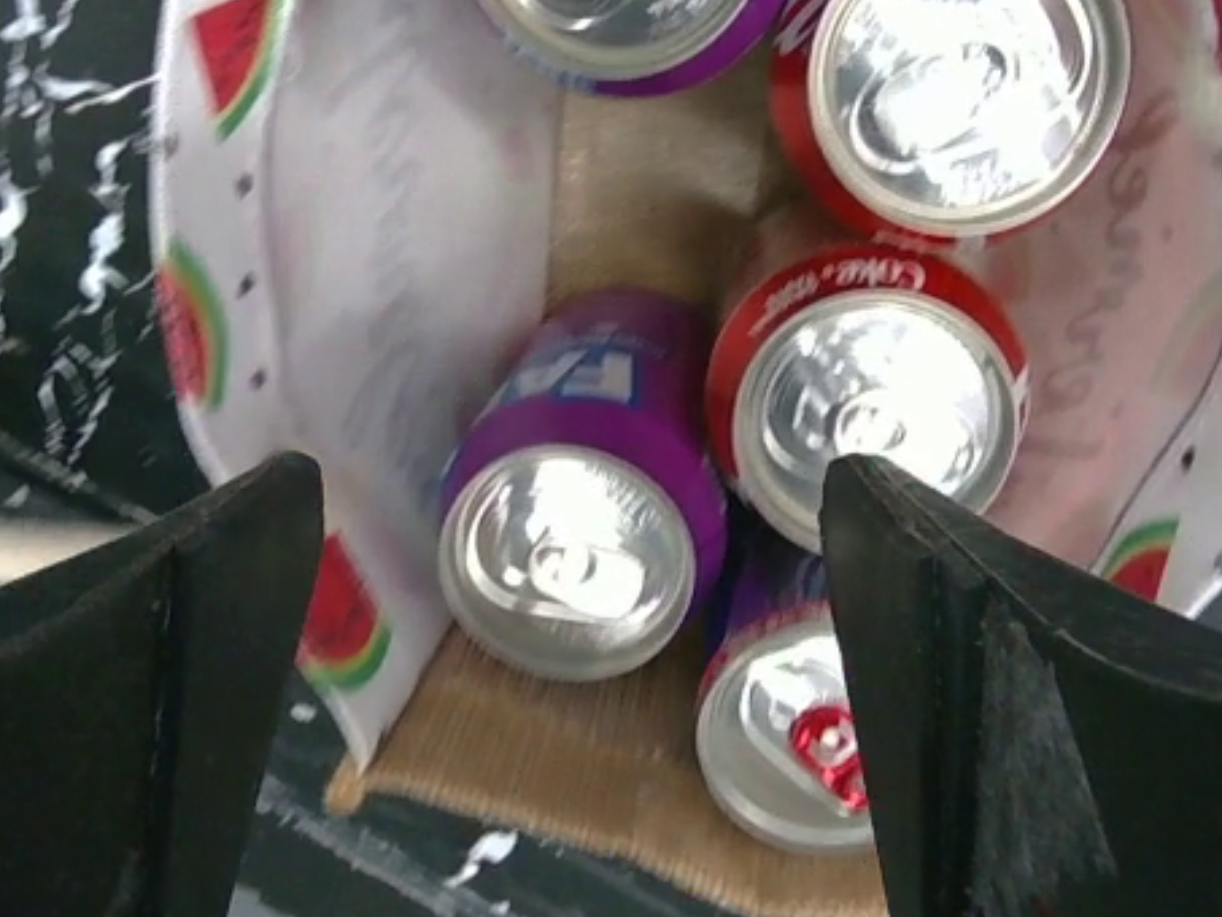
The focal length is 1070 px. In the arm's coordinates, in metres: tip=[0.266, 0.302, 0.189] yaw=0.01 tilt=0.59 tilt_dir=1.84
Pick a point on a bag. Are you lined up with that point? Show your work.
Bag: pixel (379, 195)
Going straight down, the gripper lands at: (686, 232)
Error right in the image ≈ -0.061 m
Error up in the image ≈ 0.024 m
Image right, in the arm's axes = (cos(yaw), sin(yaw)) = (cos(0.01), sin(0.01)) = (1.000, 0.010)
Image up, in the arm's axes = (-sin(yaw), cos(yaw)) = (-0.010, 1.000)
Move = error right * image right + error up * image up = -0.061 * (1.000, 0.010) + 0.024 * (-0.010, 1.000) = (-0.061, 0.023) m
Target = tip + move = (0.266, 0.302) + (-0.061, 0.023) = (0.205, 0.325) m
Length of the move = sqrt((-0.061)^2 + 0.023^2) = 0.065 m
Lined up (within 0.02 m)? 0.065 >= 0.02, so no
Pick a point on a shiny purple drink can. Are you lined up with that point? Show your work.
Shiny purple drink can: pixel (775, 726)
Going straight down, the gripper lands at: (686, 232)
Error right in the image ≈ 0.031 m
Error up in the image ≈ -0.069 m
Image right, in the arm's axes = (cos(yaw), sin(yaw)) = (cos(0.01), sin(0.01)) = (1.000, 0.010)
Image up, in the arm's axes = (-sin(yaw), cos(yaw)) = (-0.010, 1.000)
Move = error right * image right + error up * image up = 0.031 * (1.000, 0.010) + (-0.069) * (-0.010, 1.000) = (0.032, -0.069) m
Target = tip + move = (0.266, 0.302) + (0.032, -0.069) = (0.298, 0.233) m
Length of the move = sqrt(0.032^2 + (-0.069)^2) = 0.076 m
Lined up (within 0.02 m)? 0.076 >= 0.02, so no
